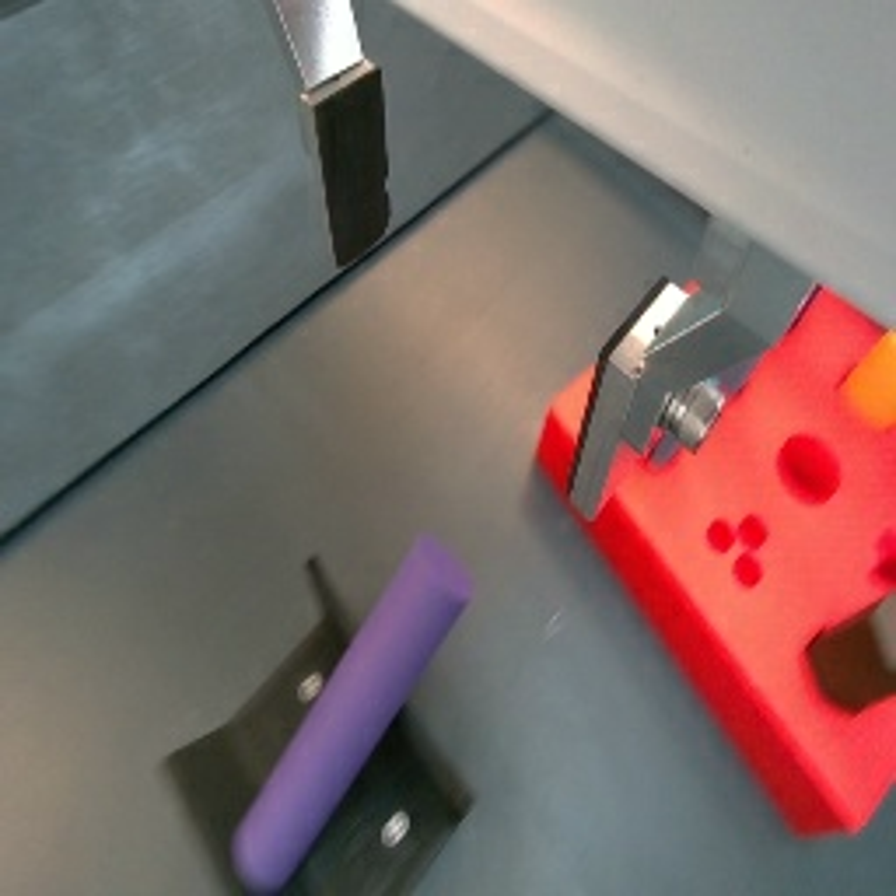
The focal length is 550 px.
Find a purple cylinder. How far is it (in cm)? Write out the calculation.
Pixel: (432, 589)
Endpoints: (319, 699), (381, 738)
Span in the image = √((381 − 319)² + (738 − 699)²) = 73 px
Actual span ≈ 3.2 cm
Depth = focal length × actual span / span in the image = 550 × 3.2 / 73 = 24.1 cm
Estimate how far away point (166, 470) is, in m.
0.379
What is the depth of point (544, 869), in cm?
29.6
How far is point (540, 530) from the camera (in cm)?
37.4
